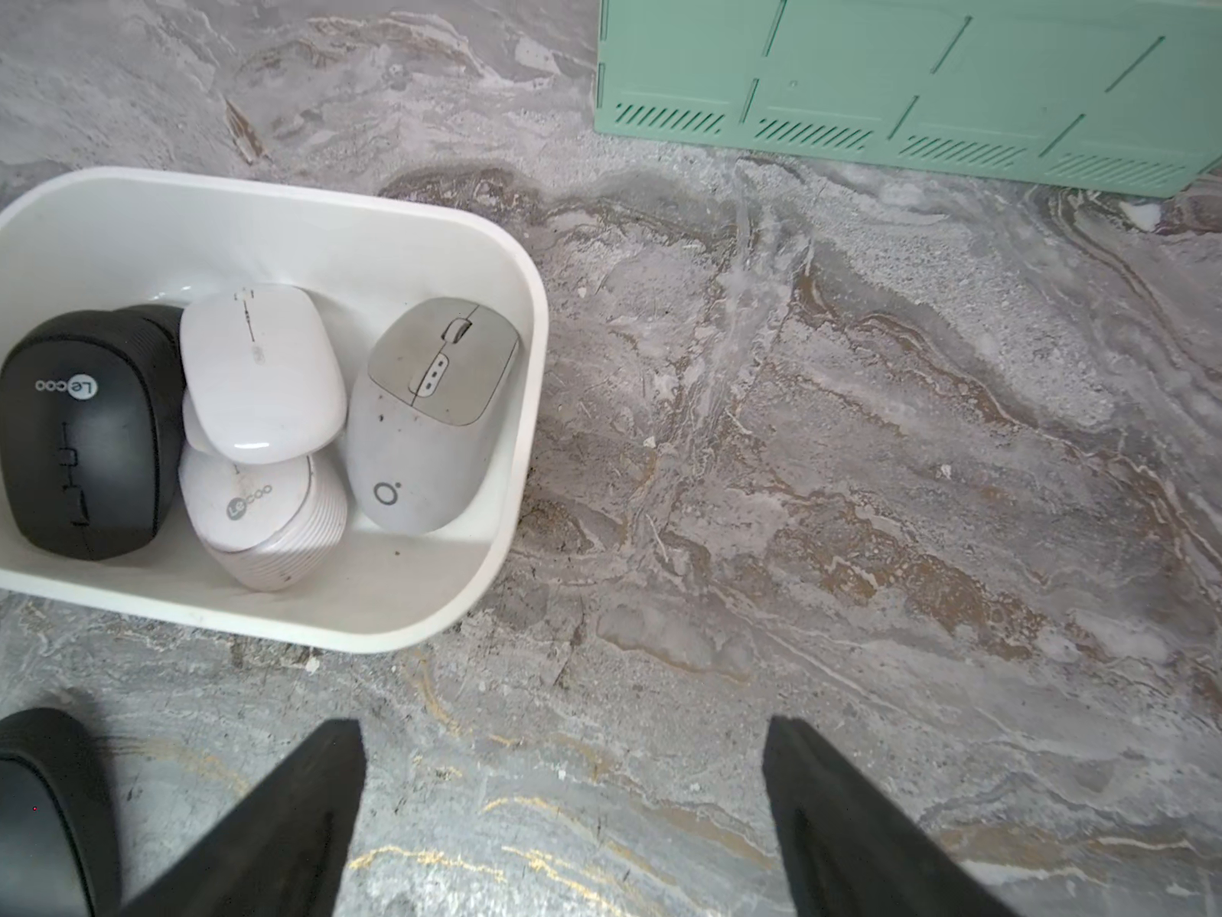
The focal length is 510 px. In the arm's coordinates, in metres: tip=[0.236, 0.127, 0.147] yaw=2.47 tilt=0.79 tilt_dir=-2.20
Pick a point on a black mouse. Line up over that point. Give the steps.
Black mouse: at (86, 445)
Going straight down, the gripper lands at: (582, 683)
Error right in the picture ≈ -0.201 m
Error up in the picture ≈ 0.086 m
Picture right, in the arm's axes = (cos(yaw), sin(yaw)) = (cos(2.47), sin(2.47)) = (-0.783, 0.622)
Picture up, in the arm's axes = (-sin(yaw), cos(yaw)) = (-0.622, -0.783)
Move = error right × picture right + error up × picture up = -0.201 × (-0.783, 0.622) + 0.086 × (-0.622, -0.783) = (0.104, -0.192) m
Target = tip + move = (0.236, 0.127) + (0.104, -0.192) = (0.340, -0.065) m
Length of the move = √(0.104² + (-0.192)²) = 0.218 m
Already lined up (within 0.02 m)? 0.218 ≥ 0.02, so no
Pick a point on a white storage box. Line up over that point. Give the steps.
White storage box: at (276, 238)
Going straight down, the gripper lands at: (582, 683)
Error right in the picture ≈ -0.146 m
Error up in the picture ≈ 0.187 m
Picture right, in the arm's axes = (cos(yaw), sin(yaw)) = (cos(2.47), sin(2.47)) = (-0.783, 0.622)
Picture up, in the arm's axes = (-sin(yaw), cos(yaw)) = (-0.622, -0.783)
Move = error right × picture right + error up × picture up = -0.146 × (-0.783, 0.622) + 0.187 × (-0.622, -0.783) = (-0.002, -0.237) m
Target = tip + move = (0.236, 0.127) + (-0.002, -0.237) = (0.234, -0.110) m
Length of the move = √((-0.002)² + (-0.237)²) = 0.237 m
Already lined up (within 0.02 m)? 0.237 ≥ 0.02, so no
